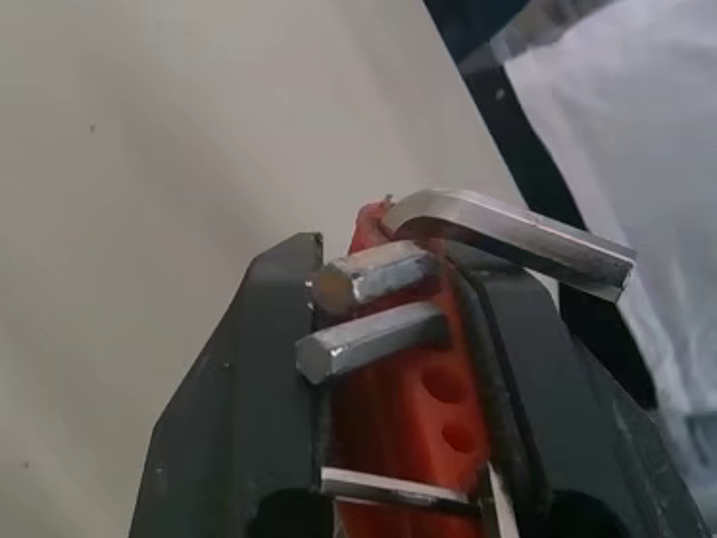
Operator: quick check: the point at (696,200) or the point at (31,458) closer to cam?
Robot: The point at (31,458)
Operator: closer to camera: the point at (525,244) or the point at (600,95)?
Robot: The point at (525,244)
Operator: whether the point at (175,139) is farther from the viewer than the point at (318,377)
Robot: Yes
Operator: Can you tell how far the point at (439,331) is from the camera?
Robot: About 7.5 centimetres
Operator: How far apart, point to point, are the point at (175,139) and the point at (600,95)?
Robot: About 51.5 centimetres
Operator: Roughly how far is the point at (439,331) from the point at (525,244) in the actual scene?
Robot: About 1.5 centimetres
